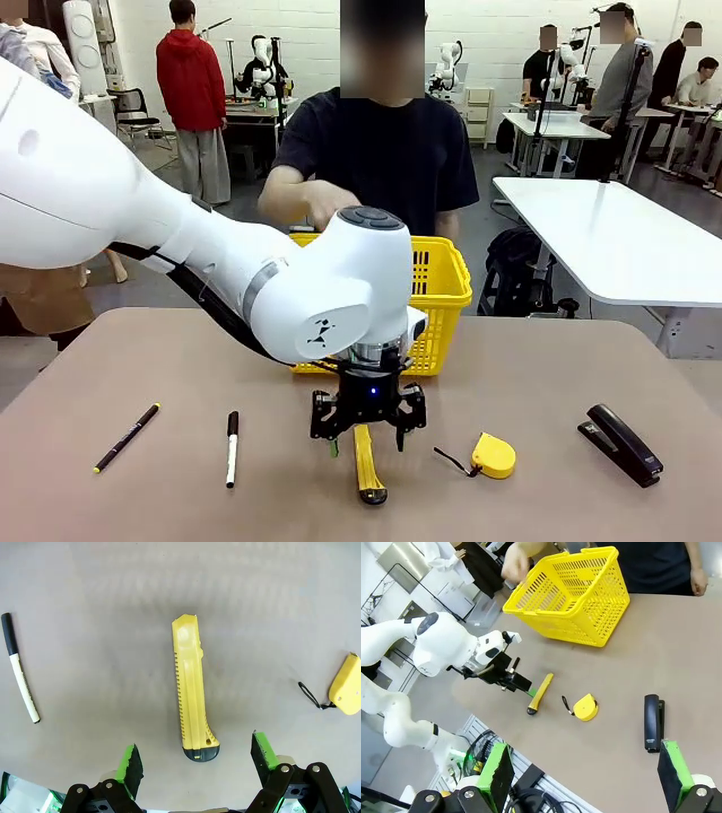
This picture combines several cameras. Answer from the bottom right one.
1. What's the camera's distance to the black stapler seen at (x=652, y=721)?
About 526 mm
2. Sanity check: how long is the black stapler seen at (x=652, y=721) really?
About 119 mm
